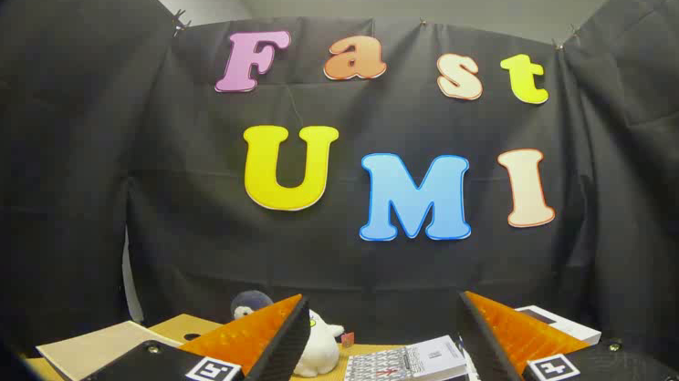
camera to the spot at column 547, row 286 longer than camera to the small white plush toy at column 321, row 352? Write 1 for yes and 0 for no. 1
In this image, which is closer: the spot at column 221, row 284 or the white booklet at column 405, row 365? the white booklet at column 405, row 365
Tell me which of the spot at column 465, row 15 and the spot at column 436, row 231 is more distant from the lens. the spot at column 465, row 15
